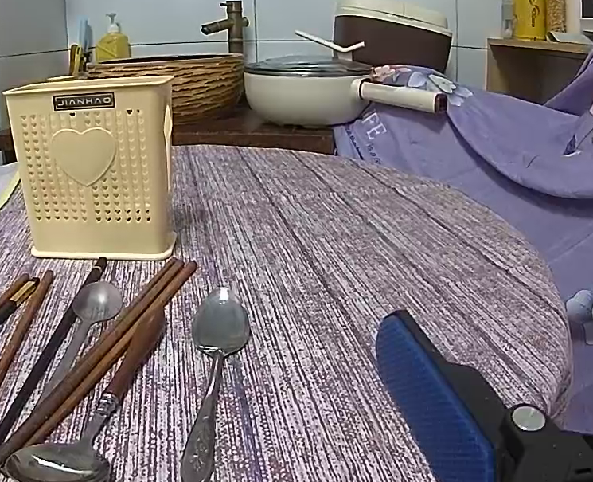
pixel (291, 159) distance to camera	75.3cm.
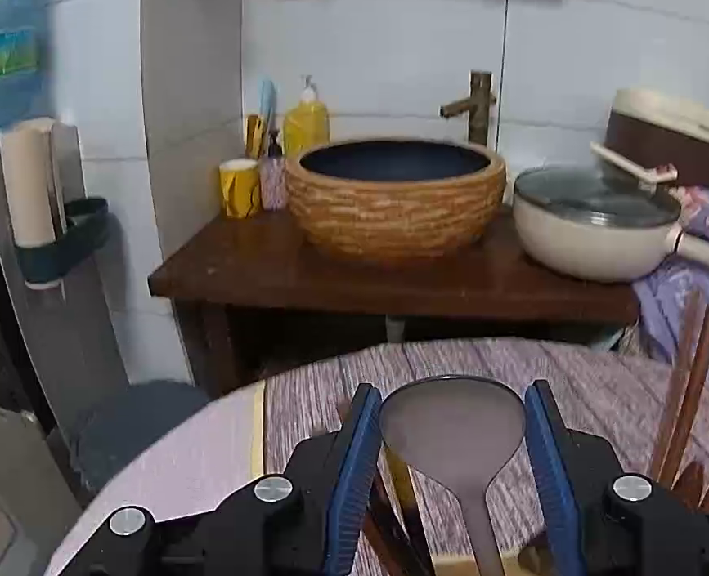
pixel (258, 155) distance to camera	107.8cm.
